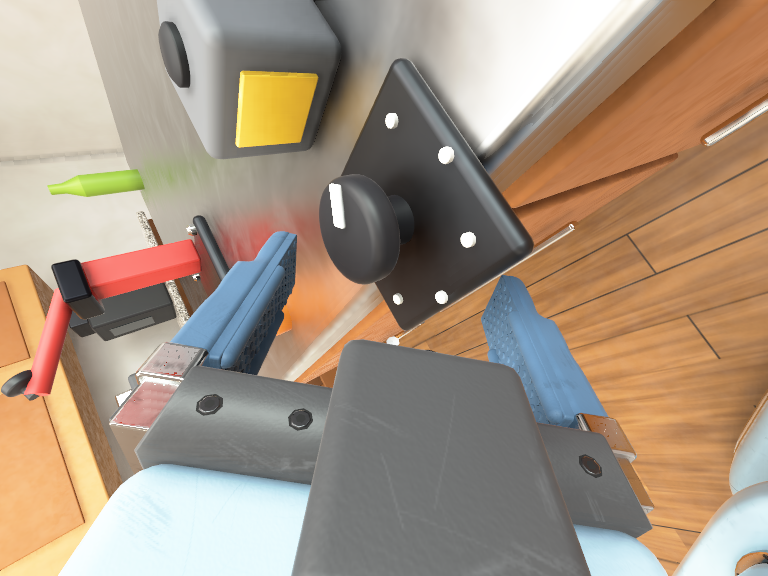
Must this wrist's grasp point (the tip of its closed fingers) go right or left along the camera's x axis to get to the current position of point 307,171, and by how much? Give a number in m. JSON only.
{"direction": "left", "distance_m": 0.051}

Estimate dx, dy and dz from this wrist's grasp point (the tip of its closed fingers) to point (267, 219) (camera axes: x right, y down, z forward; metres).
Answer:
(-0.102, -0.053, 0.116)

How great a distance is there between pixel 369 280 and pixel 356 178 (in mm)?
35

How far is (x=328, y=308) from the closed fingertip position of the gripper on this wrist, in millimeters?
93

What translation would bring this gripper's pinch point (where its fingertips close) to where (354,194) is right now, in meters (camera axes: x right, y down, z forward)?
(-0.015, -0.026, -0.051)

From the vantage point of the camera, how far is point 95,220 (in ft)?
8.170

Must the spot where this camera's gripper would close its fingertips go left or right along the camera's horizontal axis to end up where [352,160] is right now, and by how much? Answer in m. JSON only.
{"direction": "left", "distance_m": 0.019}

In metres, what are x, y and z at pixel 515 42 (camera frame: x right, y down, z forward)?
(0.035, -0.065, 0.087)

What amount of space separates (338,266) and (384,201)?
3.5cm

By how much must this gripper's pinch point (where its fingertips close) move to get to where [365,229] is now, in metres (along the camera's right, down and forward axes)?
(-0.011, -0.015, -0.051)

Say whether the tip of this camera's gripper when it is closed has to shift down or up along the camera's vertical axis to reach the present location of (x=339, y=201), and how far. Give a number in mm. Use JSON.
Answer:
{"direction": "up", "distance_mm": 25}

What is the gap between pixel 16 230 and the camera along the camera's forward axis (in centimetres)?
225.9

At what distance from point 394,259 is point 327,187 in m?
0.036

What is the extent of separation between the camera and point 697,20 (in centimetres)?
14.0

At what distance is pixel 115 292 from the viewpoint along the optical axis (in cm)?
46.2

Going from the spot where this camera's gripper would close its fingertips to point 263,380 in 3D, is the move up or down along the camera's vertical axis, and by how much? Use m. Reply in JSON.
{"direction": "down", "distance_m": 0.024}

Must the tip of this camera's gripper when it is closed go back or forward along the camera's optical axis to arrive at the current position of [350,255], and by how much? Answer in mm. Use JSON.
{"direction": "back", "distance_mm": 38}

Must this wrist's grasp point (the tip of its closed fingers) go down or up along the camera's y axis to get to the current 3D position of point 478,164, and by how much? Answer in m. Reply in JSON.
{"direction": "up", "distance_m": 0.034}

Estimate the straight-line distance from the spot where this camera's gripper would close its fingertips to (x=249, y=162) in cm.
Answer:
18.2

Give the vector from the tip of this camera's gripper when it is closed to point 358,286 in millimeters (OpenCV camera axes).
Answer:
(-20, 3, 36)
